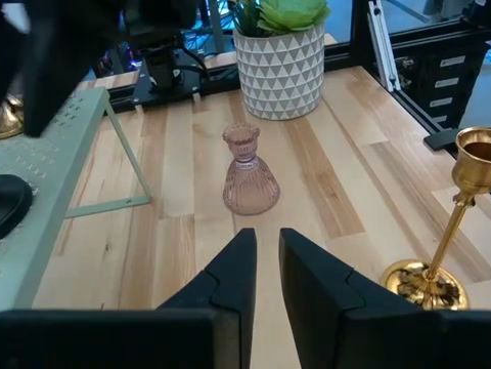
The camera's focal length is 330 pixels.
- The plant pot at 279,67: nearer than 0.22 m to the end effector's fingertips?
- No
